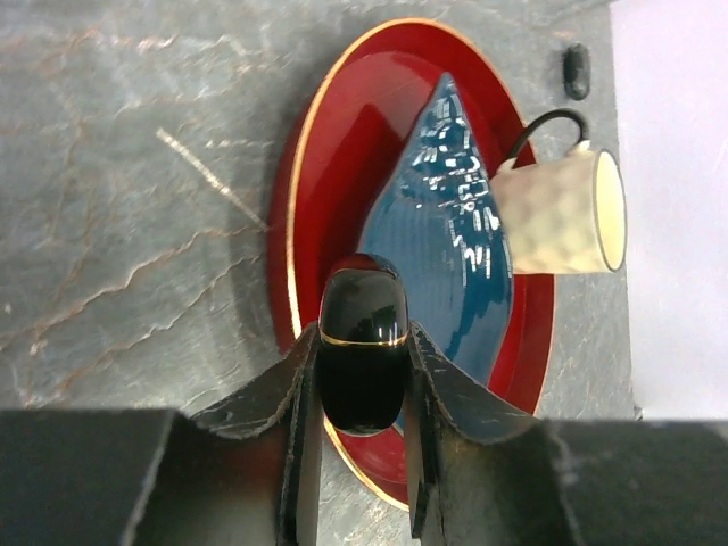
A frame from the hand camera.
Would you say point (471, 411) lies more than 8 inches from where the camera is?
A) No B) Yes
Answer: A
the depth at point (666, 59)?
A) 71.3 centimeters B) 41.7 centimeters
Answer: A
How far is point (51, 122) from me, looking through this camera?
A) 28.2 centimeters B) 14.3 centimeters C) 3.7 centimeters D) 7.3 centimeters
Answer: B
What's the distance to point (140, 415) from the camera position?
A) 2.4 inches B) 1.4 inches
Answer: B
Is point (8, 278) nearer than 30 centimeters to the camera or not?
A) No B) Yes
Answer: B
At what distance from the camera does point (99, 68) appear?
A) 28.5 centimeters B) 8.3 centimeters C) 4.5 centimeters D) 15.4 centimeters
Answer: D
